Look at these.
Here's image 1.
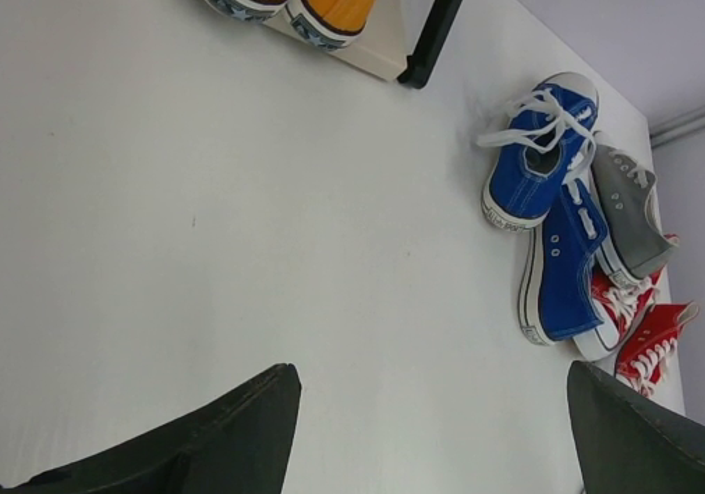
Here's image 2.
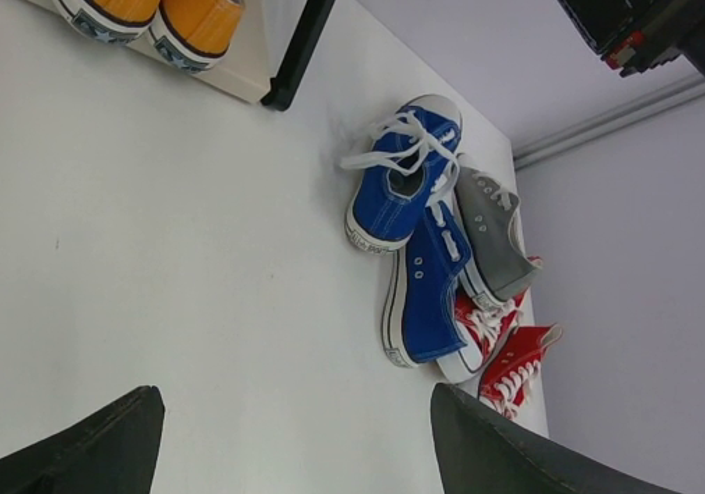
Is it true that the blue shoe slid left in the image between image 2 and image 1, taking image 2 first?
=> no
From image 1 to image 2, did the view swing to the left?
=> no
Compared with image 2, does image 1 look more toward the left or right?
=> left
